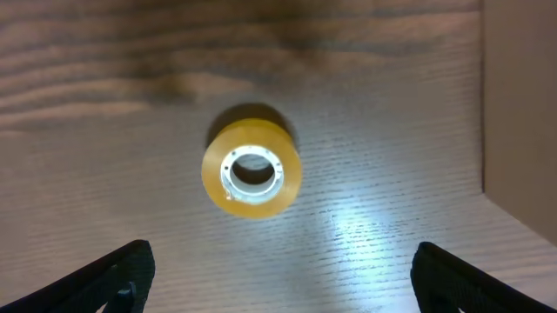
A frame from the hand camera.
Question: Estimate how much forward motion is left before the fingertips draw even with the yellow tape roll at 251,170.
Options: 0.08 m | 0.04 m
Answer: 0.08 m

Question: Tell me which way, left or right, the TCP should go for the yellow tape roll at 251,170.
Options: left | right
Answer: left

